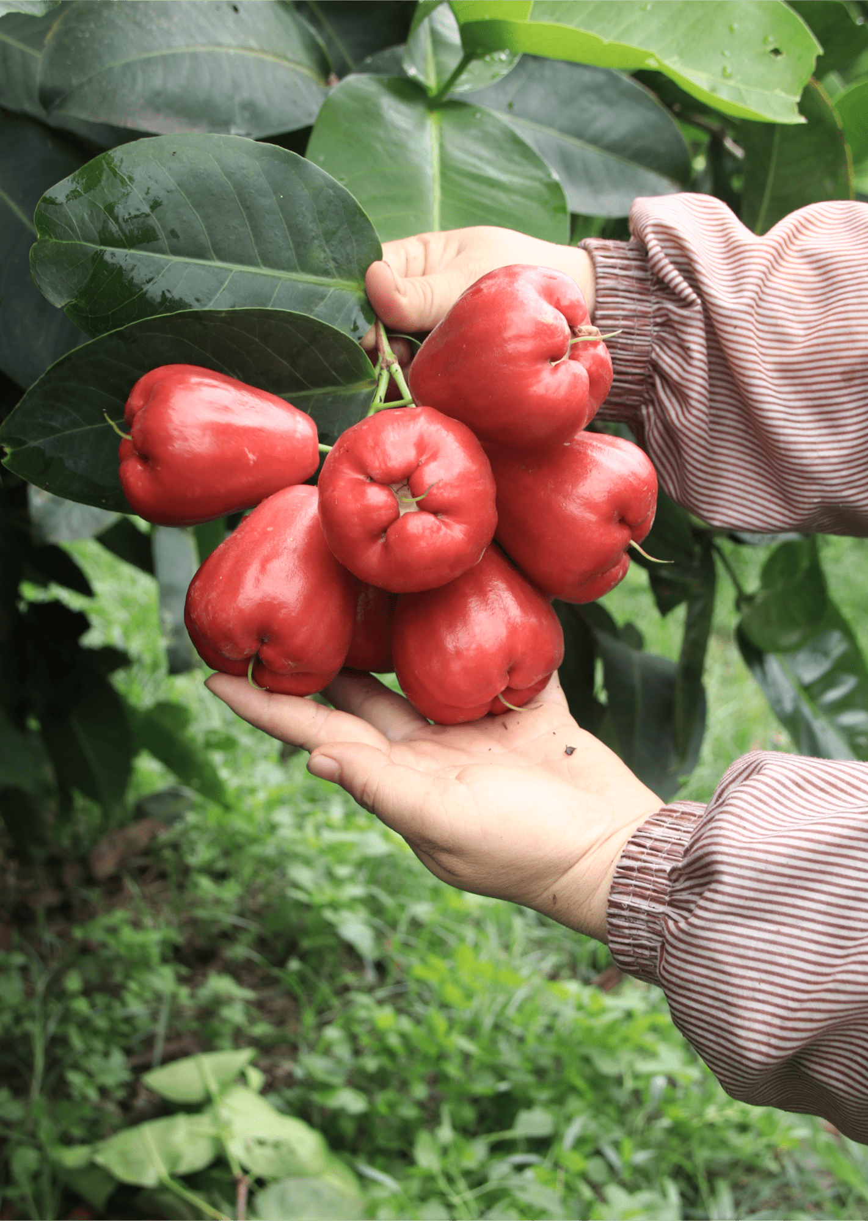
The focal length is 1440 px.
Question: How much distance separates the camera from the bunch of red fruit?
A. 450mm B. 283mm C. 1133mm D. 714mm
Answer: A

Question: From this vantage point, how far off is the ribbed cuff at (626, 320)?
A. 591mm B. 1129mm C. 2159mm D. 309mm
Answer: A

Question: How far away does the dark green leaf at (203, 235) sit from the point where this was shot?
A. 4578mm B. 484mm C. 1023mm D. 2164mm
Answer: B

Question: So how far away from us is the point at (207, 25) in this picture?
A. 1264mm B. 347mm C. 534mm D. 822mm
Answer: C

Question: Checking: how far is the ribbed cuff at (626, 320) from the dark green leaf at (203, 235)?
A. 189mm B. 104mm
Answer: A

